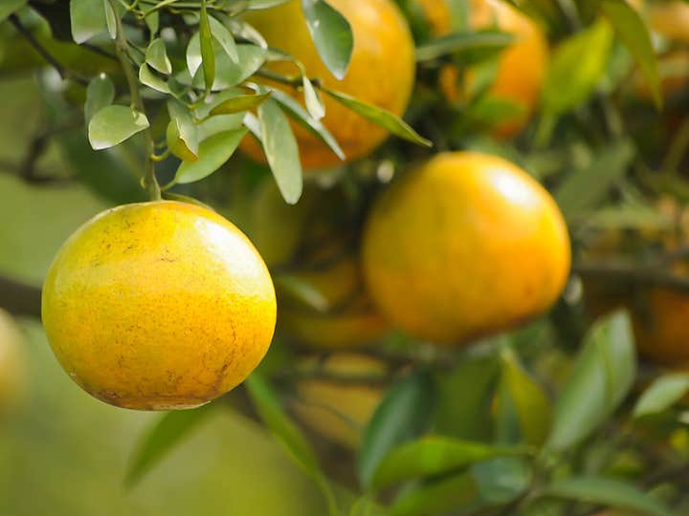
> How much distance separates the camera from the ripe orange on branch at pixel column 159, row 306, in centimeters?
around 49.9 centimeters
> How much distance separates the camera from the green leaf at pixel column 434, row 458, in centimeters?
around 70.2 centimeters
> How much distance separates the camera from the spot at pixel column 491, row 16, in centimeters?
around 77.0 centimeters
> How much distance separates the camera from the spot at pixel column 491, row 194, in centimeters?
around 71.2 centimeters
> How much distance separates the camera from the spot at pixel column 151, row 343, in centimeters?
around 50.0 centimeters
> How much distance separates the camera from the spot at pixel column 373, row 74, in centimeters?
around 63.1 centimeters
